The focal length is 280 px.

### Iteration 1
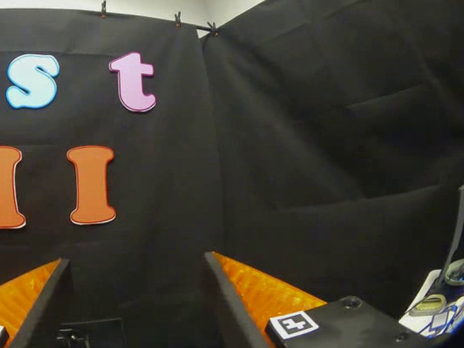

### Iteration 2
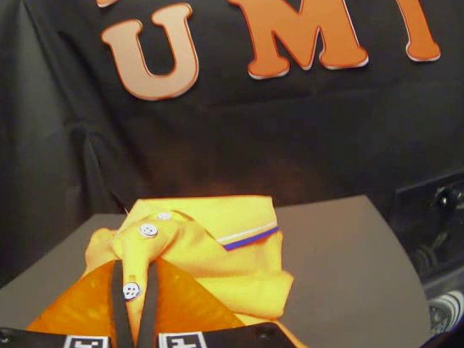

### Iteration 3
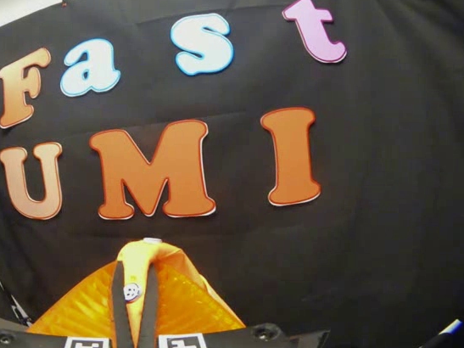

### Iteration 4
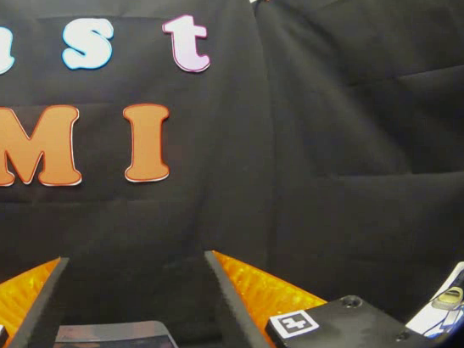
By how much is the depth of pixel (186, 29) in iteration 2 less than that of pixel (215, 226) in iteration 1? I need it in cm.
38.2
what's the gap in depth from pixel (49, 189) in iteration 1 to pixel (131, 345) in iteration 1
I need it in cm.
12.8
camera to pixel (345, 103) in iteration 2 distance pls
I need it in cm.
78.1
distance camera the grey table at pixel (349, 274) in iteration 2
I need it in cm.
25.2
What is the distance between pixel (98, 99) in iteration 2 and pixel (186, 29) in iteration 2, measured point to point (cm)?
47.2
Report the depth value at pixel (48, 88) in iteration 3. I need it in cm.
83.1
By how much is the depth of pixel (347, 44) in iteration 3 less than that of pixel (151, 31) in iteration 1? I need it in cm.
27.6
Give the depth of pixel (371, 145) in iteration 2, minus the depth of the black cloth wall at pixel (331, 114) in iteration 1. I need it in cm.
-18.3
